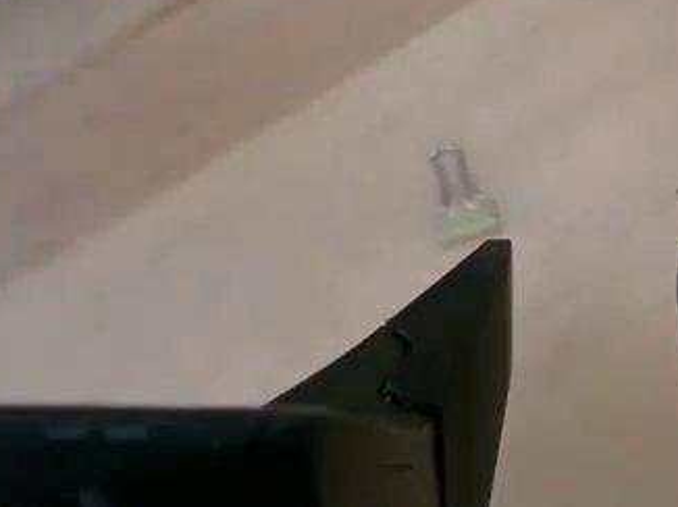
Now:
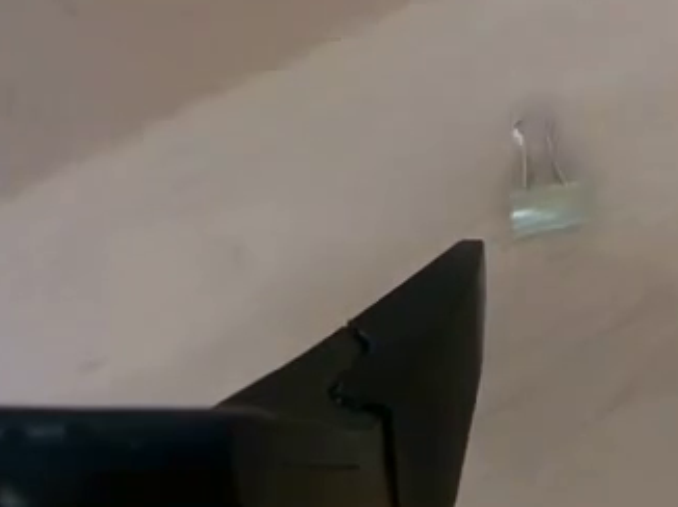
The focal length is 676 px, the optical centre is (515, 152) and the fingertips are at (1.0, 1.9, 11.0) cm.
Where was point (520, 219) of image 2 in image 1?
[444, 229]
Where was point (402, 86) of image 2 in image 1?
[342, 140]
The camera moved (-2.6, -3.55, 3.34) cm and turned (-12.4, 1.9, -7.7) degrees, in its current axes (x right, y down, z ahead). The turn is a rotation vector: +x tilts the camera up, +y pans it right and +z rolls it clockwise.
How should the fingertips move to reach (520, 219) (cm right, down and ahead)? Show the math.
Same point in image 1: (444, 229)
Lens distortion: small
Without the rotation = (444, 229) rotated by (12.4, -1.9, 7.7) degrees = (421, 71)
Shift in y = 71 - 219 = -148 px
Pixels from centre = 71 - 152 = -81 px
Depth = (focal length × move down - pixels from centre × move ahead) / shift = (676 × (-3.55) - (-81) × 3.34) / (-148) = (-2399.8 - (-270.54)) / (-148) = -2129.26 / (-148) = 14.4 cm
Right of the camera = (x - centre x) × depth / focal length = (520 - 515) × 14.4 / 676 = 0.1 cm
Down from the camera = (y - centre y) × depth / focal length = (219 - 152) × 14.4 / 676 = 1.4 cm
From the fingertips = (right, down, depth) - fingertips = (0.1, 1.4, 14.4) - (1.0, 1.9, 11.0) = (-0.9, -0.5, 3.4) cm
Between the fingers? no
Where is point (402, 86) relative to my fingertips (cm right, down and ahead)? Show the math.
Same point in image 1: (342, 140)
Lens distortion: small
Without the rotation = (342, 140) rotated by (12.4, -1.9, 7.7) degrees = (325, -36)
Shift in y = -36 - 86 = -122 px
Pixels from centre = -36 - 152 = -188 px
Depth = (focal length × move down - pixels from centre × move ahead) / shift = (676 × (-3.55) - (-188) × 3.34) / (-122) = (-2399.8 - (-627.92)) / (-122) = -1771.88 / (-122) = 14.5 cm
Right of the camera = (x - centre x) × depth / focal length = (402 - 515) × 14.5 / 676 = -2.4 cm
Down from the camera = (y - centre y) × depth / focal length = (86 - 152) × 14.5 / 676 = -1.4 cm
From the fingertips = (right, down, depth) - fingertips = (-2.4, -1.4, 14.5) - (1.0, 1.9, 11.0) = (-3.4, -3.3, 3.5) cm
Between the fingers? no
